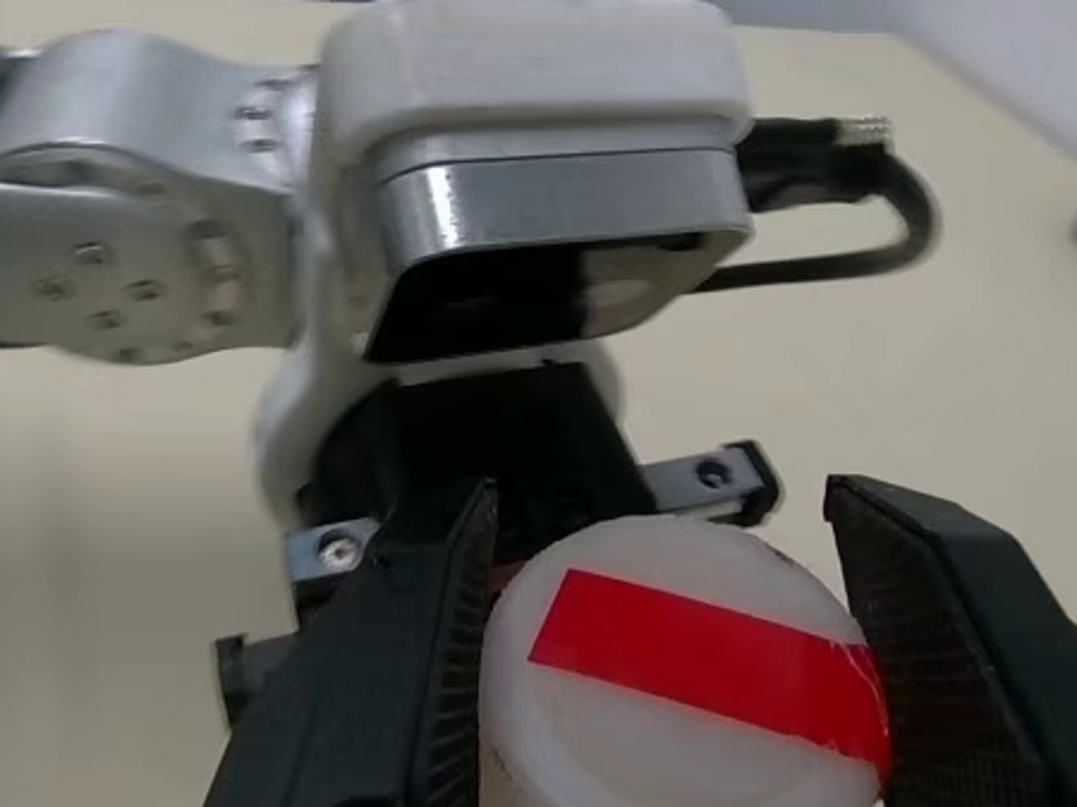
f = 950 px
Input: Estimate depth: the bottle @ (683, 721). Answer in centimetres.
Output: About 8.1cm.
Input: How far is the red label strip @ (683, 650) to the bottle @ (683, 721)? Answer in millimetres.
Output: Just about 7mm.
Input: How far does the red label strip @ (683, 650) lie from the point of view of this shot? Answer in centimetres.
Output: It's 8.5cm away.
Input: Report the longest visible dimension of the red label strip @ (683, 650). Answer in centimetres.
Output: I make the red label strip @ (683, 650) about 3.1cm.
